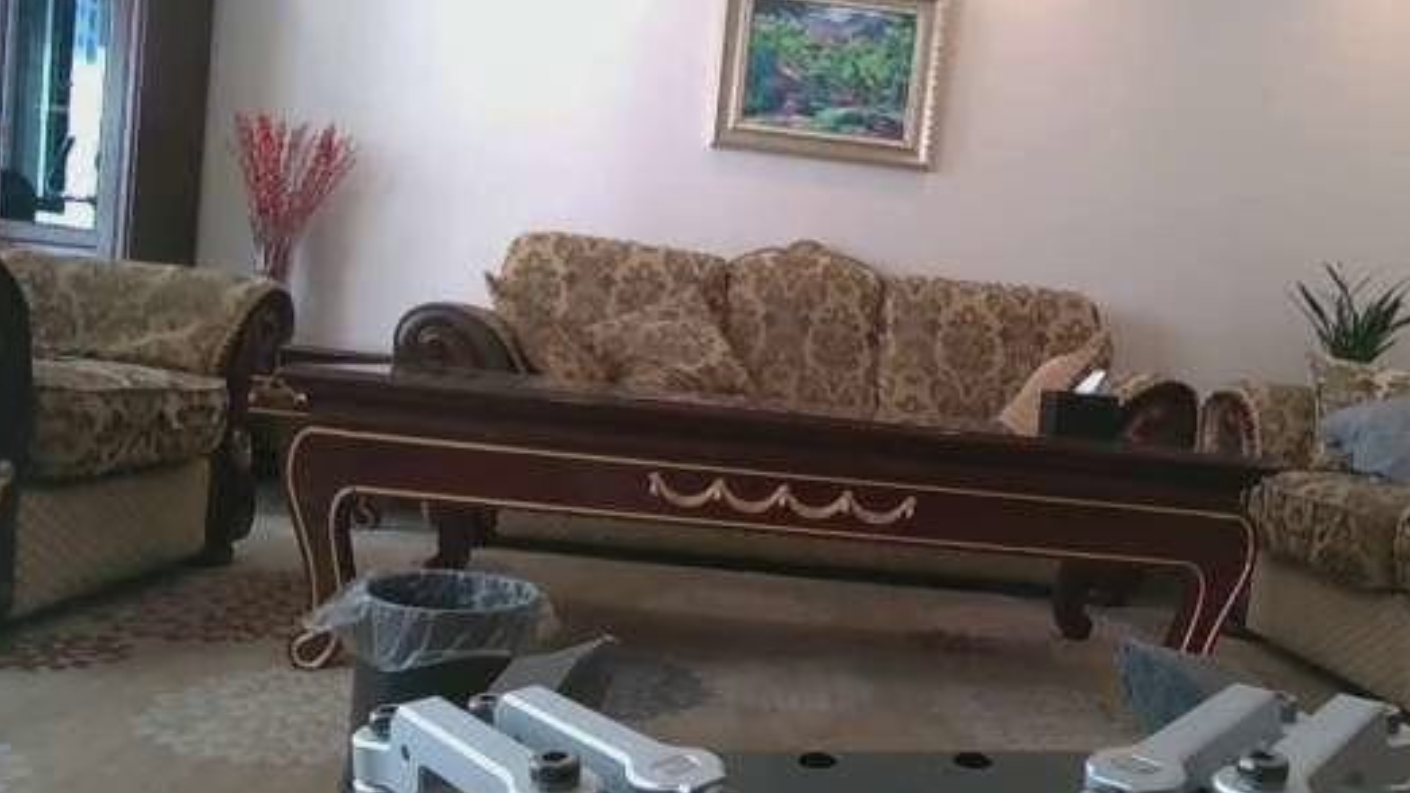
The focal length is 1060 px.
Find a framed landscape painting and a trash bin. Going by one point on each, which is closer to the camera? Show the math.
Framed landscape painting: at (826, 57), depth ~ 379.6 cm
Trash bin: at (419, 632), depth ~ 122.6 cm
Compare the depths: 122.6 < 379.6
Closer to the camera: trash bin
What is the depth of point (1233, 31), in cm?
387.8
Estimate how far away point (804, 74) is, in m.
3.797
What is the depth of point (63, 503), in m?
1.810
